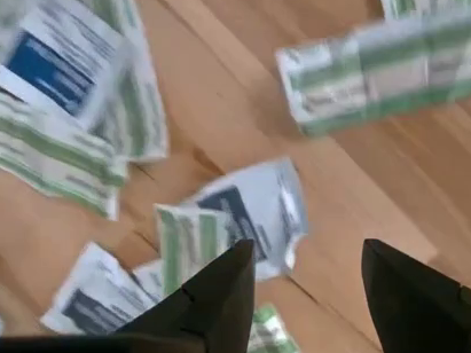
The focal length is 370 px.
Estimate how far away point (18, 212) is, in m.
0.181
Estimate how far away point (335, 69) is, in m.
0.146
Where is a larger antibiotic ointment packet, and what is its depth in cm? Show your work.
Location: (413, 62)
Endpoints: (396, 20), (421, 106)
Span in pixels = √((421 - 396)² + (106 - 20)²) = 90 px
Real span ≈ 3.4 cm
Distance = focal length × real span / span in pixels = 370 × 3.4 / 90 = 14.0 cm
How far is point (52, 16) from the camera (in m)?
0.155
